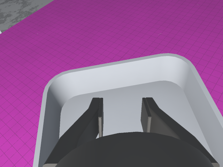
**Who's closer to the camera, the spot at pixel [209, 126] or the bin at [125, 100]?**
spot at pixel [209, 126]

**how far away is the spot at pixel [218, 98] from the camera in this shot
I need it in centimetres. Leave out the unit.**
29.8

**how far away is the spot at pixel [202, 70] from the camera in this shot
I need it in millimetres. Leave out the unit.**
337

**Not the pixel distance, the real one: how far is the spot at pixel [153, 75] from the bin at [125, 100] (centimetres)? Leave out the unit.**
6.1

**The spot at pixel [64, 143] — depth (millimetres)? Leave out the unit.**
105

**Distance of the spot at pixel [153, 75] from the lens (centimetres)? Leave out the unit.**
31.9

